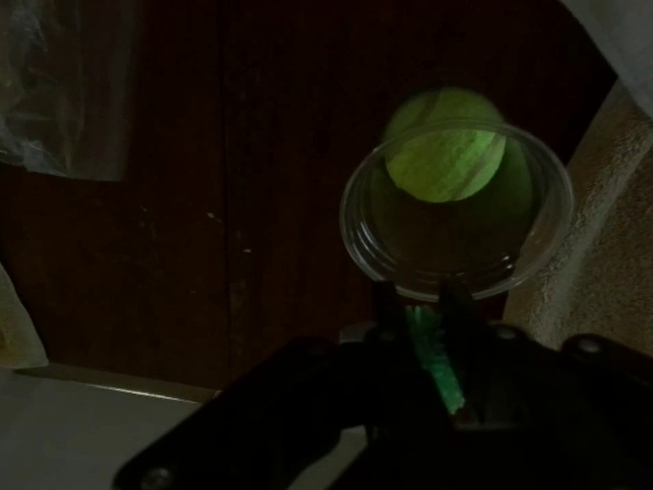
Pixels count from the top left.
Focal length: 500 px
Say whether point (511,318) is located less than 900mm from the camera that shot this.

Yep.

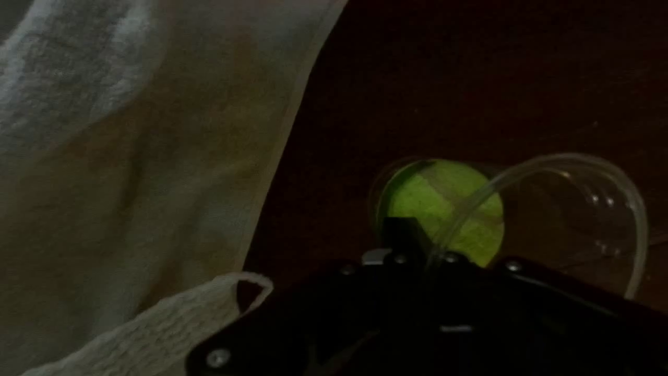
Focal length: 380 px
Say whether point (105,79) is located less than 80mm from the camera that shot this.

Nope.

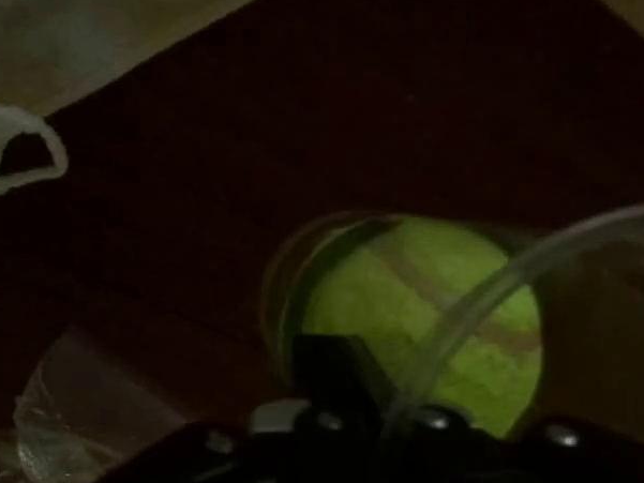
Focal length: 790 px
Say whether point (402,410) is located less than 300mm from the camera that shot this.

Yep.

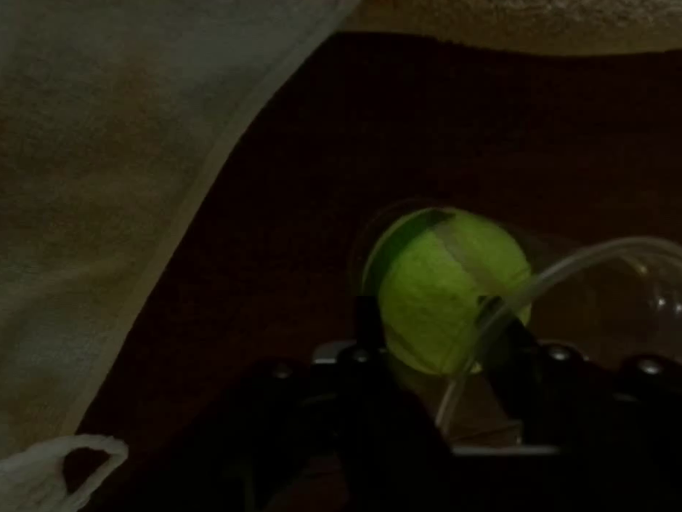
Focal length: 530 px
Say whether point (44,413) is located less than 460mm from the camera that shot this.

Yep.

